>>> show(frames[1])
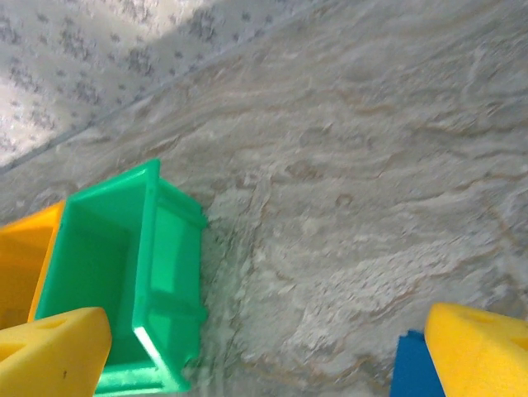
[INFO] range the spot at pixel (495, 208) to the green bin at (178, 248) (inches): 10
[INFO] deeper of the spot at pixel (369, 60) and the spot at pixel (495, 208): spot at pixel (369, 60)
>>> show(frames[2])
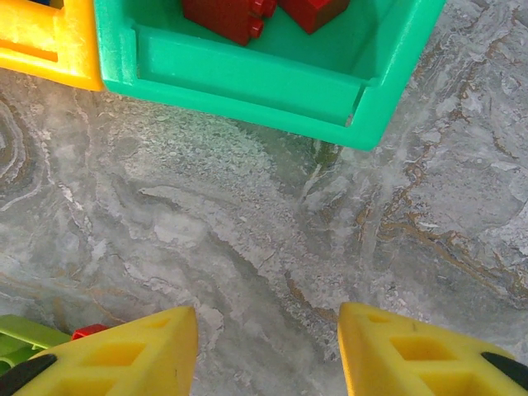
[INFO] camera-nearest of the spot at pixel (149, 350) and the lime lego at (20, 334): spot at pixel (149, 350)
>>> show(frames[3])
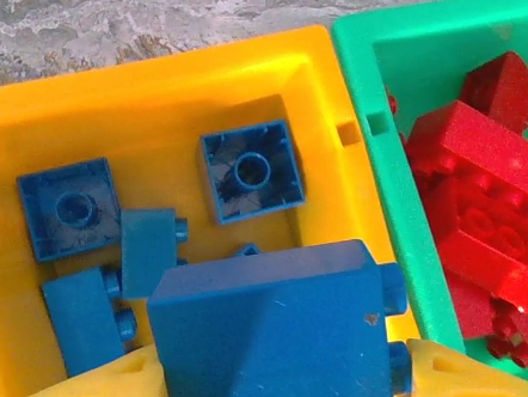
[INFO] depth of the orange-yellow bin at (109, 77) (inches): 5
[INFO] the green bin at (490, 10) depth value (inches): 6
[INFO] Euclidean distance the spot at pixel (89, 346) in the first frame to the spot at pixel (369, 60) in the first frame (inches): 13
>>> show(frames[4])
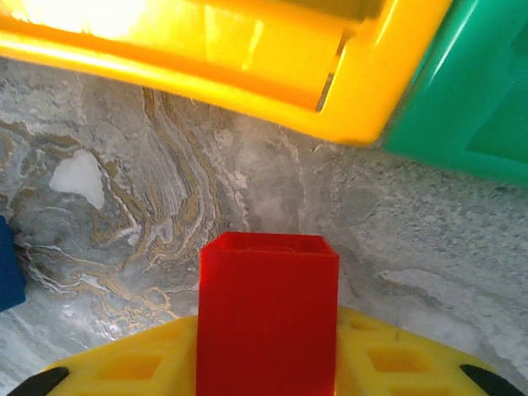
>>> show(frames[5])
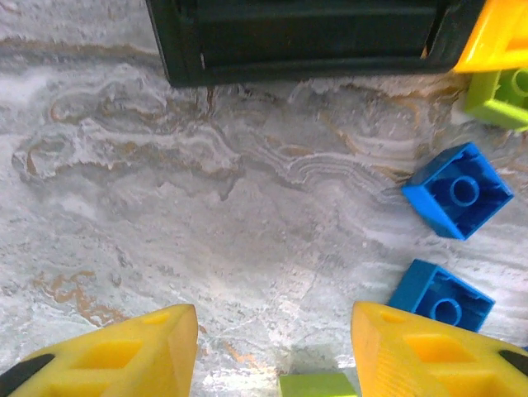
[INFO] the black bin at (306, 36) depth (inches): 5
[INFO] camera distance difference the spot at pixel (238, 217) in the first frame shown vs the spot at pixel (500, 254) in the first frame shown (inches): 4
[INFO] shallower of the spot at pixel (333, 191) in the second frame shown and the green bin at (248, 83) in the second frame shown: green bin at (248, 83) in the second frame shown
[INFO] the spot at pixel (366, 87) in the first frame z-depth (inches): 12
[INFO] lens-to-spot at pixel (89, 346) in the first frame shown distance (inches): 3
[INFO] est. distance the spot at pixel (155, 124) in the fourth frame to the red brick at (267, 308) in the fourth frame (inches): 3
